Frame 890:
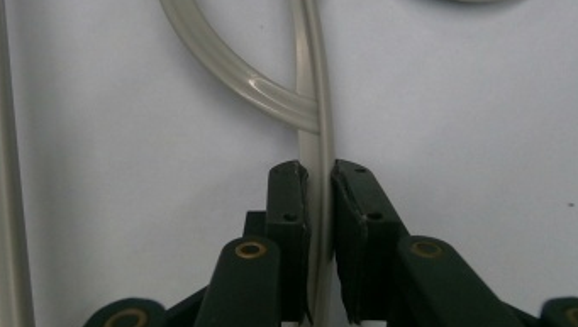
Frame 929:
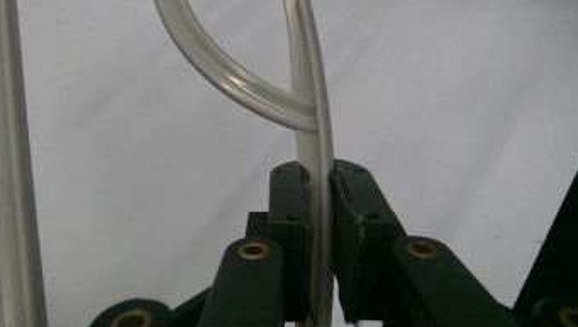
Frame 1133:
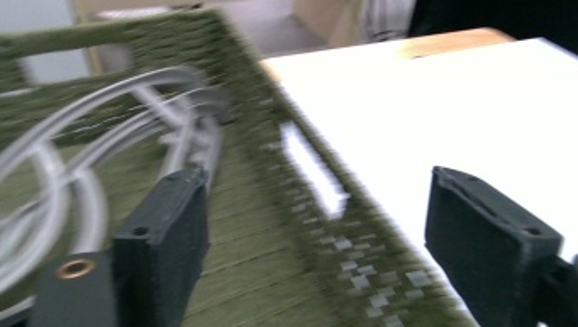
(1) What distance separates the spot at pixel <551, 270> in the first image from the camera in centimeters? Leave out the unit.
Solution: 10.7
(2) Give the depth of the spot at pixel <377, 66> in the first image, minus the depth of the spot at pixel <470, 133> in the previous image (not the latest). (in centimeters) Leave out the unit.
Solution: -12.9
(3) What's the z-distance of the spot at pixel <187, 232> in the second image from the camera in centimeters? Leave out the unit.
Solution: 22.4
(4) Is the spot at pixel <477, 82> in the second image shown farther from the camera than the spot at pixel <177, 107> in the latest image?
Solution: Nope
